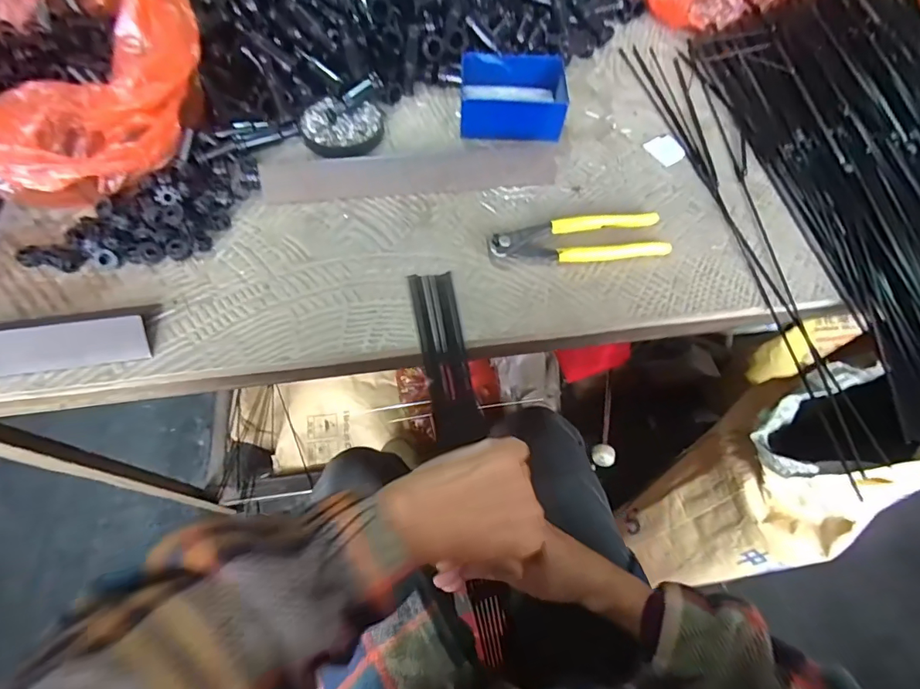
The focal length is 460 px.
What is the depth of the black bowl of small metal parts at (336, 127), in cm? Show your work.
Edge pixels: (299, 127), (384, 127)
True size across the line of sight ≈ 8.8 cm
Size in pixels = 384 - 299 = 85 px
Depth = focal length · true size / size in pixels = 460 · 8.8 / 85 = 47.6 cm
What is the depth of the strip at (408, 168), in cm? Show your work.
Edge pixels: (261, 187), (557, 161)
True size across the line of sight ≈ 29.9 cm
Size in pixels = √((557 - 261)² + (187 - 161)²) = 297 px
Depth = focal length · true size / size in pixels = 460 · 29.9 / 297 = 46.3 cm
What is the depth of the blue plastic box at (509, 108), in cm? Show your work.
Edge pixels: (460, 98), (569, 98)
True size across the line of sight ≈ 11.5 cm
Size in pixels = 569 - 460 = 109 px
Depth = focal length · true size / size in pixels = 460 · 11.5 / 109 = 48.5 cm
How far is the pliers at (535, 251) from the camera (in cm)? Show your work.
Edge pixels: (491, 254), (670, 244)
True size across the line of sight ≈ 16.5 cm
Size in pixels = √((670 - 491)² + (254 - 244)²) = 179 px
Depth = focal length · true size / size in pixels = 460 · 16.5 / 179 = 42.4 cm
